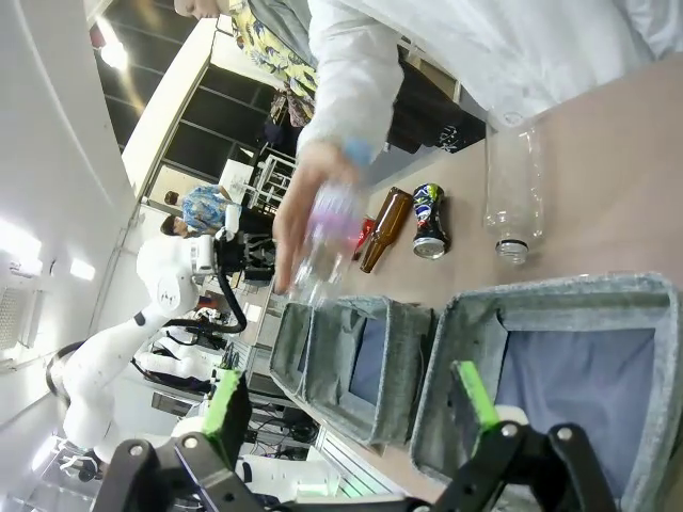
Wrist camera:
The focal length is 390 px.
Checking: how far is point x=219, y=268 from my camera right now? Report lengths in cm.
77 centimeters
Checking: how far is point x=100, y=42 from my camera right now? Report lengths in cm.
379 centimeters
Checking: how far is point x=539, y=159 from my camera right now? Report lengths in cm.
48 centimeters
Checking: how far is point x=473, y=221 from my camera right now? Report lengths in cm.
59 centimeters
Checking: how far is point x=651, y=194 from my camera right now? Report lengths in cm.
31 centimeters
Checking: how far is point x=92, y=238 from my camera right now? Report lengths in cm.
369 centimeters
